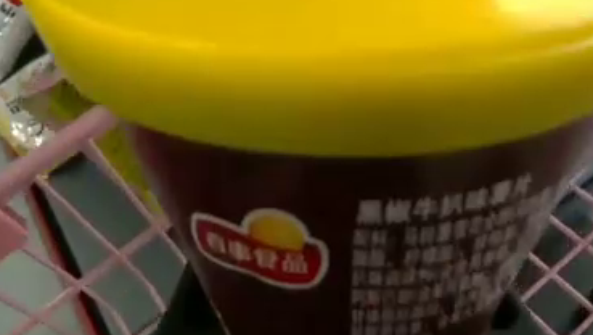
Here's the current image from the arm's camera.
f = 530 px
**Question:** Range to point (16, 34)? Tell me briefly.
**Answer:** Looks like 0.526 m.

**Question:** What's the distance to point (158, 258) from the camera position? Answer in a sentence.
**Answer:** Point (158, 258) sits about 0.439 m away.

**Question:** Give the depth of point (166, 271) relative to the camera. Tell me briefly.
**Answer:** Depth: 0.443 m.

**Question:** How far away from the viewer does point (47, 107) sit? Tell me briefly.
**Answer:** Around 0.453 m.

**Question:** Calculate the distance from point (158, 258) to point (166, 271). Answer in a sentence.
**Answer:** The distance is about 0.014 m.

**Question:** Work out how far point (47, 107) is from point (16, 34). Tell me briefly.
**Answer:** Around 0.128 m, point to point.

